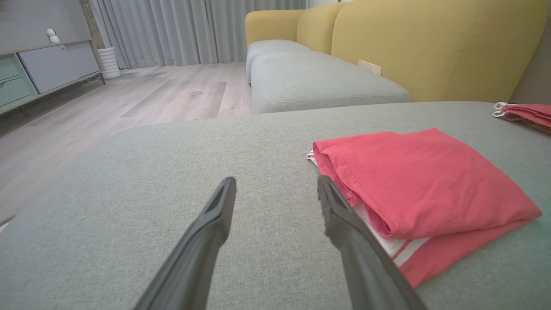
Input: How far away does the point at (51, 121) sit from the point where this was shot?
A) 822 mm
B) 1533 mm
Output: B
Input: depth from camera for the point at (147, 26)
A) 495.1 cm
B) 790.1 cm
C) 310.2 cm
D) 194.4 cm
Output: C
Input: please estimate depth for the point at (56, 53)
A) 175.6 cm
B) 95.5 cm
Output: A
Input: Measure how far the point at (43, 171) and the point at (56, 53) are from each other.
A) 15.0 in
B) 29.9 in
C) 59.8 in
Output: C
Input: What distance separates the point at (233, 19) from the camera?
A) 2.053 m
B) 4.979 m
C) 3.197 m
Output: C
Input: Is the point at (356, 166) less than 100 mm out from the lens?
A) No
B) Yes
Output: A
